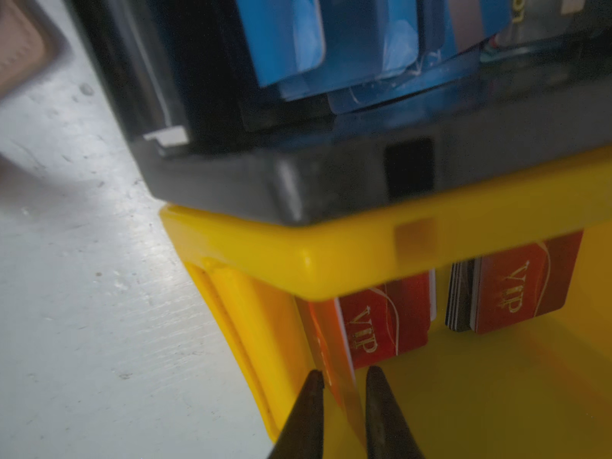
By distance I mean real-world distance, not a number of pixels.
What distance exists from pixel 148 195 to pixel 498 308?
170 millimetres

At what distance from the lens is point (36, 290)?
118 mm

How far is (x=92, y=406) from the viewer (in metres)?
0.143

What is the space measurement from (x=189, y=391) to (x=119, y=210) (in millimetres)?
102

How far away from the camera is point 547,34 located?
0.083 m

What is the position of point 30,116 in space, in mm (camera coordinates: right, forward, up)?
(-94, 97, 36)

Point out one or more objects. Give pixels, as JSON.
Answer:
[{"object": "thin red card", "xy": [331, 342]}]

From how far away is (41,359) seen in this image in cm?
13.0

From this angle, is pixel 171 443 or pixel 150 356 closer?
pixel 150 356

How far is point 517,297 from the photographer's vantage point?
122 mm

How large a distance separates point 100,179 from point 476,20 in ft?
0.469

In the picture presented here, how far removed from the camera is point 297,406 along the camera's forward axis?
7.4 cm

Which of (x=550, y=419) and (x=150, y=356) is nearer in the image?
(x=550, y=419)

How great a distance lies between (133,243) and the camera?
11.6cm

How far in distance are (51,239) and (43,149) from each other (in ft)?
0.111

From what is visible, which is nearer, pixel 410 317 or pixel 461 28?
pixel 461 28

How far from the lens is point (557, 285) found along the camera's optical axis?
12.2cm

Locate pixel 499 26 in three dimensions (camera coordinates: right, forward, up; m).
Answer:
(0.062, 0.080, 0.061)
